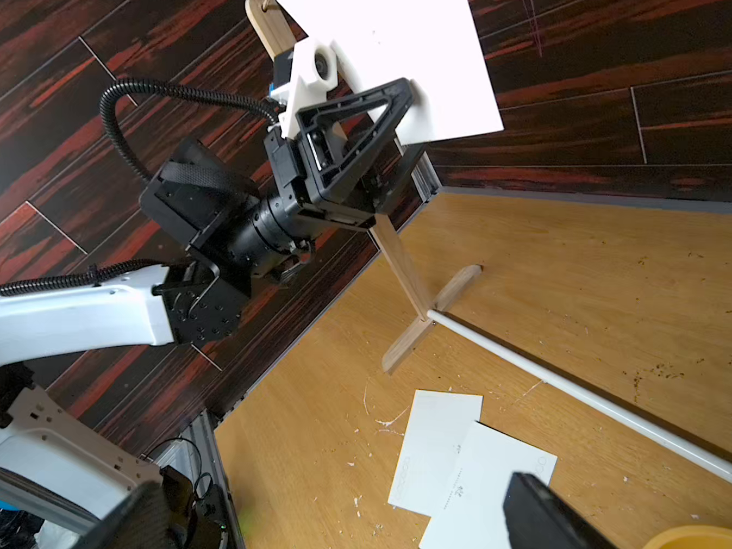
Operator: Depth to the white rod at pixel (730, 474), please. Measure in centimeters.
Robot: 28.0 centimetres.
Operator: For the white rod at pixel (730, 474), what's the left/right correction for the gripper, in centimeters?
Robot: Right 30.7 centimetres.
